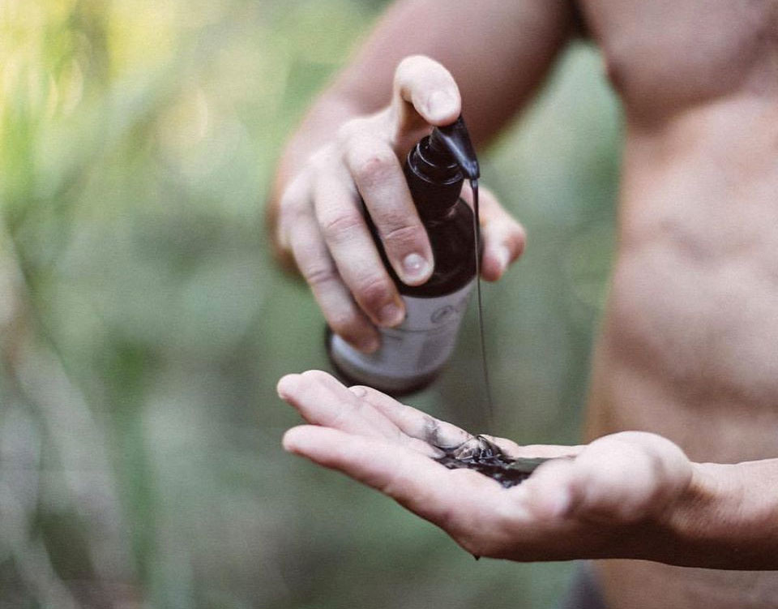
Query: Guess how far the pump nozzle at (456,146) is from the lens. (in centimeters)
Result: 51.5 centimeters
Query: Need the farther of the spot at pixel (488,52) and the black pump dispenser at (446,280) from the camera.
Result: The spot at pixel (488,52)
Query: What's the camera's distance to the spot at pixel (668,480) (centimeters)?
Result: 44.2 centimeters
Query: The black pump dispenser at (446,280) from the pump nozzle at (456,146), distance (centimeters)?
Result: 8.8 centimeters
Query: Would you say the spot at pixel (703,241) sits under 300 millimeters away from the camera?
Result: No
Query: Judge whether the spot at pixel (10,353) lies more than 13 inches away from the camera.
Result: Yes
